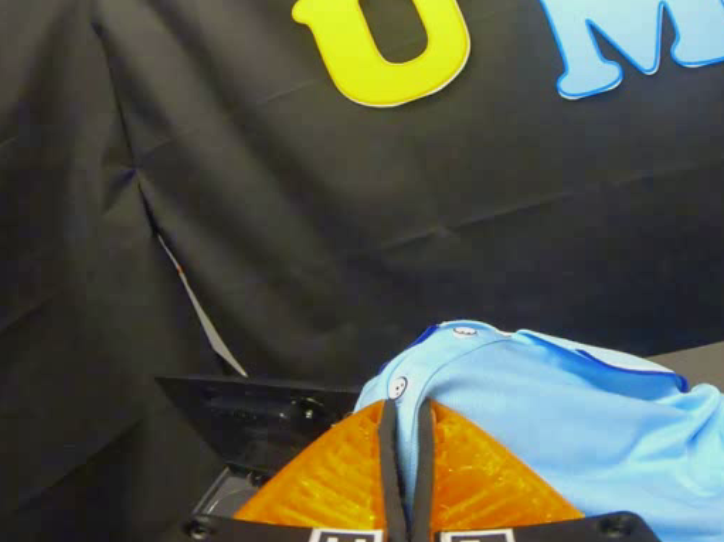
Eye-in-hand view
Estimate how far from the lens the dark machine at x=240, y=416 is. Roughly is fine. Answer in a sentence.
I'd estimate 0.49 m.
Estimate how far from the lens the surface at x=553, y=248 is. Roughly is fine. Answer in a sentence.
I'd estimate 0.79 m.
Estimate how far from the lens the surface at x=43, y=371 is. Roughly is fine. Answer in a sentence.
I'd estimate 0.78 m.
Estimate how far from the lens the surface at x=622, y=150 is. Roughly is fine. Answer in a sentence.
I'd estimate 0.65 m.
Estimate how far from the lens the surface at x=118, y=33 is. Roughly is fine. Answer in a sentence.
I'd estimate 0.86 m.
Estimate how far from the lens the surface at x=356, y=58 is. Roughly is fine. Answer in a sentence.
I'd estimate 0.78 m.
